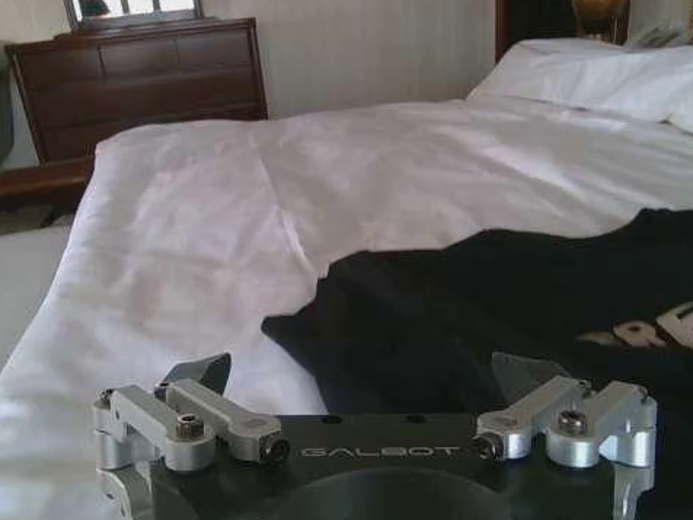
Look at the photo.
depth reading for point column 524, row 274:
53.1 cm
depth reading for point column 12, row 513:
33.4 cm
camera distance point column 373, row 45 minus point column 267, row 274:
267.8 cm
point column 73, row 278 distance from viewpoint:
65.5 cm
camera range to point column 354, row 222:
72.0 cm
